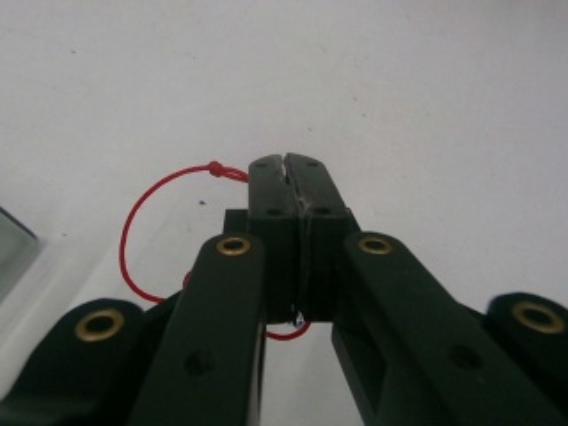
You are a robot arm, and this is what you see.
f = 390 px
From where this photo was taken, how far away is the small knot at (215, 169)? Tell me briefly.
Its depth is about 6.7 inches.
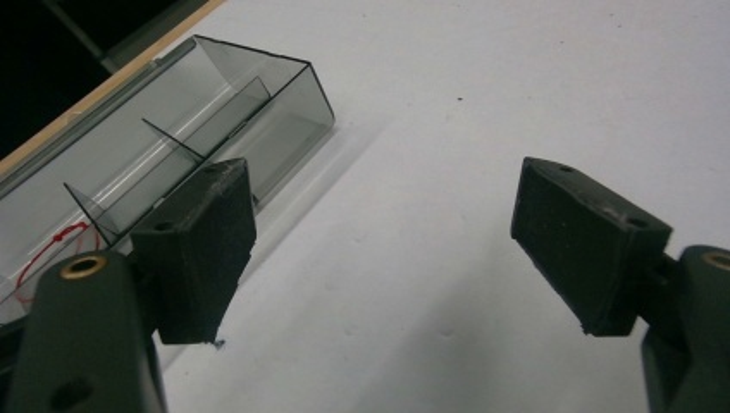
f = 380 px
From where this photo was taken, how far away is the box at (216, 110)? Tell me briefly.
Its depth is about 10.3 inches.
